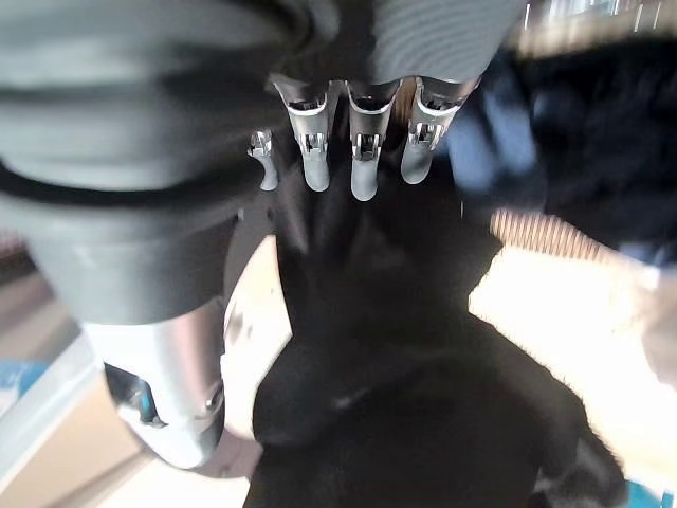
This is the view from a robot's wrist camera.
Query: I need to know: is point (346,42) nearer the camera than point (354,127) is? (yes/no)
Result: yes
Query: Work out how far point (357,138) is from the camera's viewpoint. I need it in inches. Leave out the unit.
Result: 5.0
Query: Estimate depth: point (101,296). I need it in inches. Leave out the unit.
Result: 2.4
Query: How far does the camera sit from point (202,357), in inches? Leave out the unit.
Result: 3.1
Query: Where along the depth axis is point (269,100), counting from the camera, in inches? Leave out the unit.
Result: 2.2
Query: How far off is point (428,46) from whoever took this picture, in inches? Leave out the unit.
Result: 2.6
